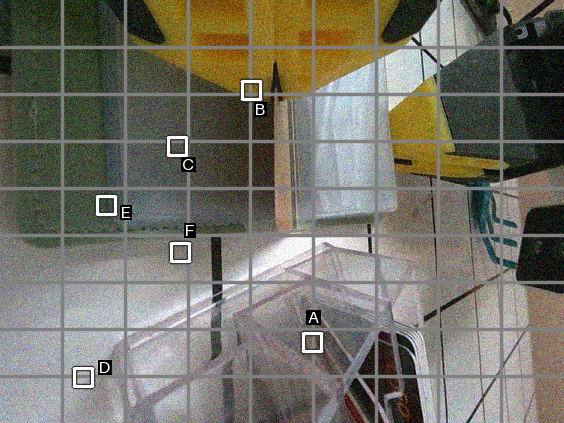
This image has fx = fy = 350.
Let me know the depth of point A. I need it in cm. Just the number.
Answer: 7.4
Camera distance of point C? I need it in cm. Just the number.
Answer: 10.0
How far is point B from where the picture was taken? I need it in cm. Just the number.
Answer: 8.3
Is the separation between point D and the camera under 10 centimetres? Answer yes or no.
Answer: Yes
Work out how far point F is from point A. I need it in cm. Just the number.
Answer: 4.7
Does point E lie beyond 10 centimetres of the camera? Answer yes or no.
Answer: No
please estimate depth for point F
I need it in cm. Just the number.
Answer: 10.0
